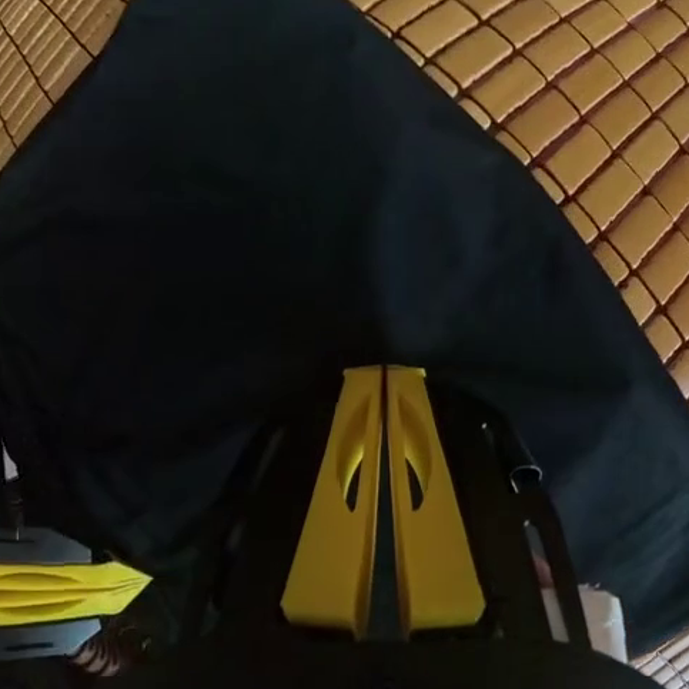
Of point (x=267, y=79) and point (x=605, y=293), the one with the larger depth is point (x=267, y=79).
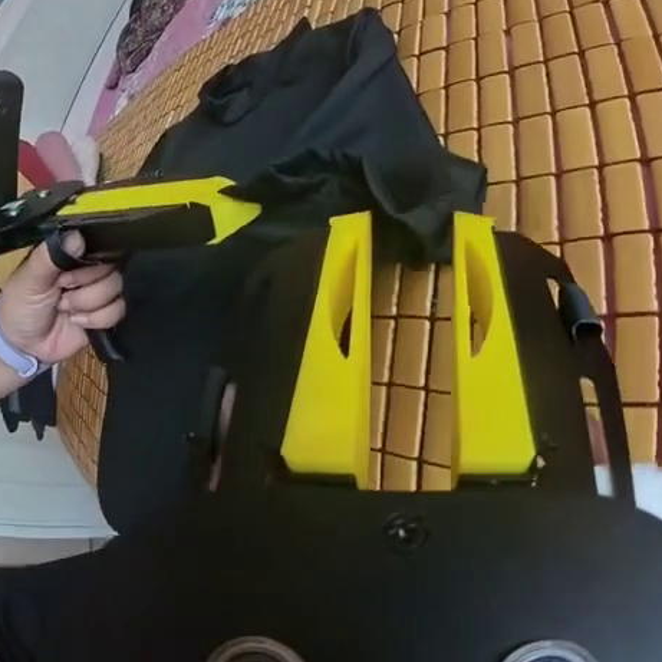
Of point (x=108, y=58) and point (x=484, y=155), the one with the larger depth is point (x=108, y=58).
